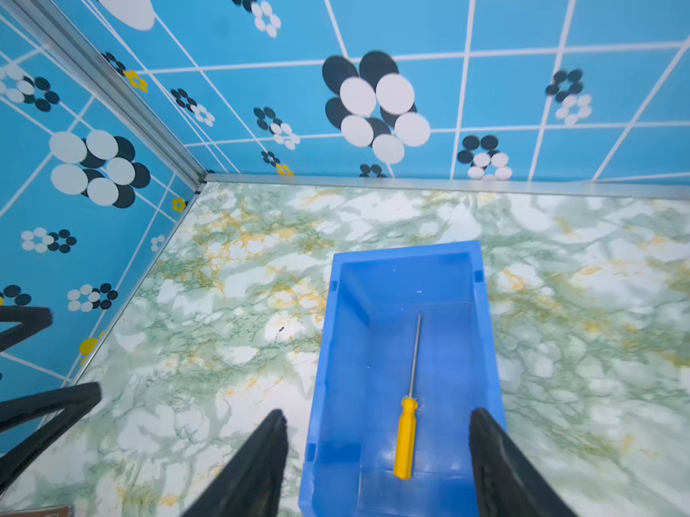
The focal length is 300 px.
**Question:** How far in front of the end effector tip, along its axis, is the screwdriver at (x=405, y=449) (cm)?
**Answer:** 12.3 cm from the fingertips.

**Question:** How much higher or lower than the tool line is the screwdriver, as seen by the wrist camera (cm)?
**Answer:** 20.1 cm down in the wrist view.

**Question:** How far do I need to slide sideways to line up with the screwdriver (cm)?
**Answer:** That's 4.2 cm right.

